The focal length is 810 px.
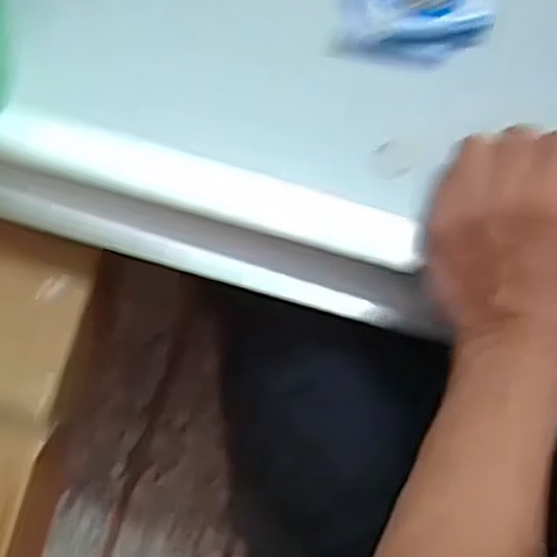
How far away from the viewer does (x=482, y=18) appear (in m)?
0.51

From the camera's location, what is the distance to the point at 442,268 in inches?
17.61

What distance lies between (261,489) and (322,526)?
44mm

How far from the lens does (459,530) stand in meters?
0.37

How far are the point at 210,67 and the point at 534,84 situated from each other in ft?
0.68

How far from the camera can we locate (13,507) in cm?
53.5

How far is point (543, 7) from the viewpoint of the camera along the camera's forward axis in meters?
0.53

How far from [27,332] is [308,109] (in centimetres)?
24.9

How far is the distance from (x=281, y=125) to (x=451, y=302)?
0.20 metres

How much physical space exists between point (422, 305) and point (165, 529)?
0.68 meters

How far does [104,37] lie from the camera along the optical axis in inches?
20.50

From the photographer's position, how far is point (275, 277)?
51.0 cm

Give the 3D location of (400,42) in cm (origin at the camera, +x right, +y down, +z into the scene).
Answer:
(7.2, -14.6, 50.3)

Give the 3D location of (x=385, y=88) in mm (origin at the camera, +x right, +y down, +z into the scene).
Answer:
(69, -129, 555)

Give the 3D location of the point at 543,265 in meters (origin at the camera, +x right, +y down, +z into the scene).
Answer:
(0.128, -0.009, 0.430)

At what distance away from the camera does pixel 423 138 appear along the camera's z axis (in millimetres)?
568

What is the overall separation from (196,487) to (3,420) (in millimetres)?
591

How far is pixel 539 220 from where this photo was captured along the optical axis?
42.8 centimetres
